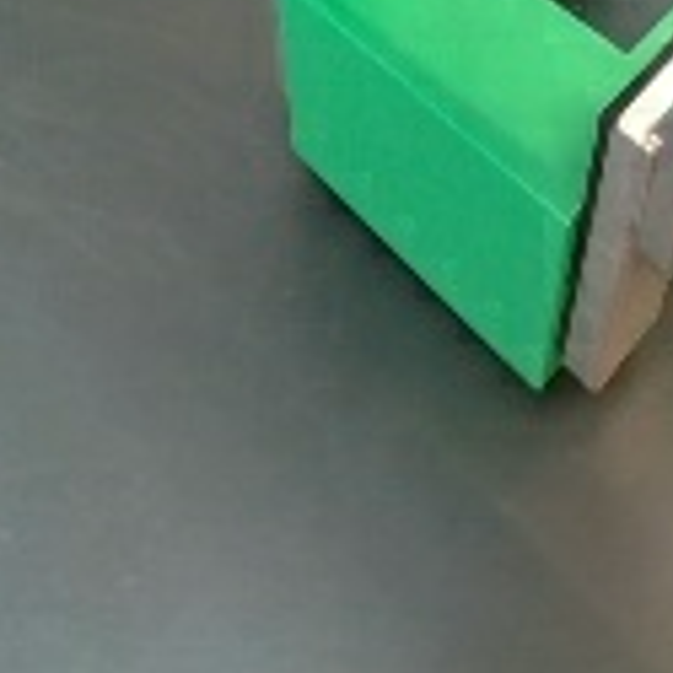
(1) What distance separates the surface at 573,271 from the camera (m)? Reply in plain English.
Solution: 0.129 meters or so.
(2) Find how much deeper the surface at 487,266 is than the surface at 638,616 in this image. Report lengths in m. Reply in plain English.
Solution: Close to 0.020 meters.
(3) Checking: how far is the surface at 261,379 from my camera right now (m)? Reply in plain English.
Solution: Depth: 0.144 meters.
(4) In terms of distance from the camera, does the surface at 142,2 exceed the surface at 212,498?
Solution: yes
